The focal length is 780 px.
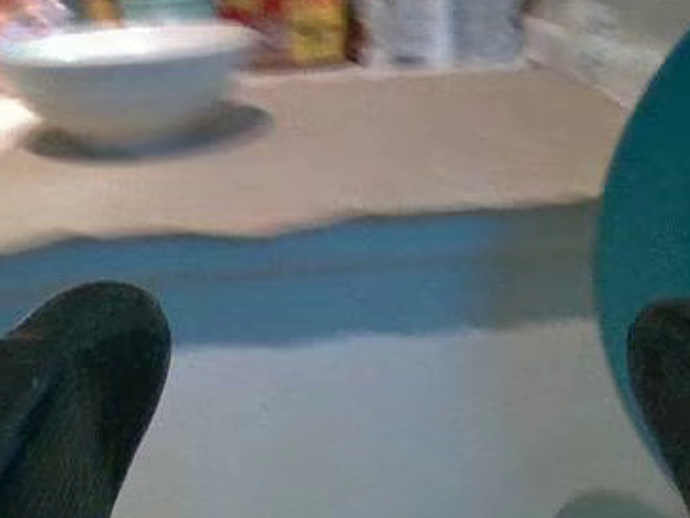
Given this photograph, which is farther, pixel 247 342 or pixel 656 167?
pixel 247 342

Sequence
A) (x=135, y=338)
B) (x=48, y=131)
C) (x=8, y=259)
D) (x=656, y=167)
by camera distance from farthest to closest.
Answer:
(x=48, y=131), (x=8, y=259), (x=656, y=167), (x=135, y=338)

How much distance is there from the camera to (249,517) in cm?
45.3

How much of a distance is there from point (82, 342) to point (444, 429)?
0.382 m

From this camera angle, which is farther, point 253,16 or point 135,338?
point 253,16

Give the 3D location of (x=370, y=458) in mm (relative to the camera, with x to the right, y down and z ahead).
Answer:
(15, 114, 445)

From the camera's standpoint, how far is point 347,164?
0.432m

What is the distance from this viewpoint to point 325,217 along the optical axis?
35.9cm

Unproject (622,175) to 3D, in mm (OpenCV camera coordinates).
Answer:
(90, -27, 251)

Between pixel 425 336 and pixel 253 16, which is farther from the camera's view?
pixel 253 16

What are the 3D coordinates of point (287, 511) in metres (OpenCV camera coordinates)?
(-0.034, 0.148, 0.455)

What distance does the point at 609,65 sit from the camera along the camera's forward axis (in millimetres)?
539

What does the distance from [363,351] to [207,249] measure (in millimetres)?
104

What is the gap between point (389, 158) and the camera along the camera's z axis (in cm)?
43.6

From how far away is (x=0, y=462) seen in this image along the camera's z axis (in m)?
0.062

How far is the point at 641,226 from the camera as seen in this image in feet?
0.833

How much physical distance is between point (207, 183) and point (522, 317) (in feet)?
0.593

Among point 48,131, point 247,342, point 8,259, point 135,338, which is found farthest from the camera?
point 48,131

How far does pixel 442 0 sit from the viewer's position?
67.3 centimetres

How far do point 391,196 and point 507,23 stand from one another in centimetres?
37.8

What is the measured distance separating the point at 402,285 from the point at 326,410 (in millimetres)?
86

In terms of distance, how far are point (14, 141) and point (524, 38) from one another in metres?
0.437

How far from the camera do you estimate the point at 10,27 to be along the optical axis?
2.090ft
